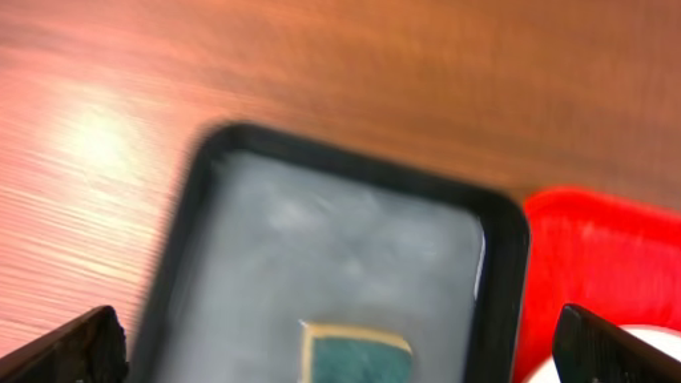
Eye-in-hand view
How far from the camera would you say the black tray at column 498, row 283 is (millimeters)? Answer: 251
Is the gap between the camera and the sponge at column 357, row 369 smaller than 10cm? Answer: No
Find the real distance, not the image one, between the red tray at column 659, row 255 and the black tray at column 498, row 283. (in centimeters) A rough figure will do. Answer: 12
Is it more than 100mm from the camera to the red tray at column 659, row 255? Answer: Yes
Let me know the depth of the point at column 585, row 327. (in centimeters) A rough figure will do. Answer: 8
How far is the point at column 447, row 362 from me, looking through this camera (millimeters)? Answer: 256
